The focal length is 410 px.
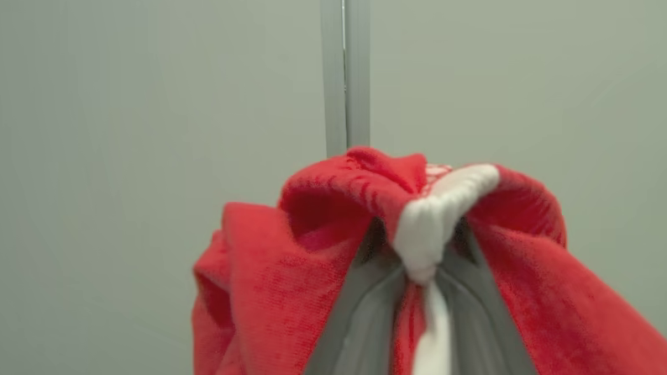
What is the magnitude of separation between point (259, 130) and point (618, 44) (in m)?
0.709

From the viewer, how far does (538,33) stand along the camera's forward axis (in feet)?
2.218

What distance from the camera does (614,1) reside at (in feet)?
2.314

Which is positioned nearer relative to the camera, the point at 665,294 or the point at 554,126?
the point at 554,126

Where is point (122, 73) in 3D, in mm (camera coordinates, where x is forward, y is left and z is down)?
(531, 251, -137)

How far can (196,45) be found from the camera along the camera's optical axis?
54.5 cm

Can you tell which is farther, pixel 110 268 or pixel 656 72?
pixel 656 72

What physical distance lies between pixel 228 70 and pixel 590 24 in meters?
0.650

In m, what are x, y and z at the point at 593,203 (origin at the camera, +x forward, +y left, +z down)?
(0.789, -0.545, 0.034)

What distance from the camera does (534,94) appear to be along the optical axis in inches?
27.55

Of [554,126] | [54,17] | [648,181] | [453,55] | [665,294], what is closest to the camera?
[54,17]

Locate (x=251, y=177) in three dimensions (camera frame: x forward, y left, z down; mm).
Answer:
(593, 110, -13)

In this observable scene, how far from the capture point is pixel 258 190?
59.7 cm

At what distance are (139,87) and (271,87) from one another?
158mm

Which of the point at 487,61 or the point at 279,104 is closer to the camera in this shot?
the point at 279,104

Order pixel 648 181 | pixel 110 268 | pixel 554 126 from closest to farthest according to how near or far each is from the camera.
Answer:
1. pixel 110 268
2. pixel 554 126
3. pixel 648 181

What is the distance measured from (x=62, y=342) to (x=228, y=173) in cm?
29.6

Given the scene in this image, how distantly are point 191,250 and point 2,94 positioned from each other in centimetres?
27.4

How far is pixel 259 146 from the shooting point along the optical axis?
58.7 cm

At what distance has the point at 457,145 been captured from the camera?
0.678m

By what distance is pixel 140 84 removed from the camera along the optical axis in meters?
0.538

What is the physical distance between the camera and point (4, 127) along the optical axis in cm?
51.2

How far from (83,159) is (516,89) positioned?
0.653 m
